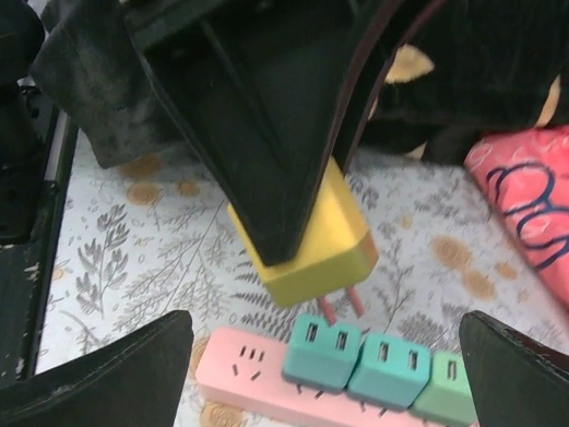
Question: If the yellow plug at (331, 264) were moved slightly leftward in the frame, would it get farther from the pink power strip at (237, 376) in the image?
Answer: No.

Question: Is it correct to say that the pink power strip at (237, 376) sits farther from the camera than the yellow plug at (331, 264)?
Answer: Yes.

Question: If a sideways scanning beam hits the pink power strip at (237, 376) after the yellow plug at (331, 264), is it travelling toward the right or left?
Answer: Left.

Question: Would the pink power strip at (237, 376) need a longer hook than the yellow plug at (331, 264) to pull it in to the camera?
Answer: Yes.

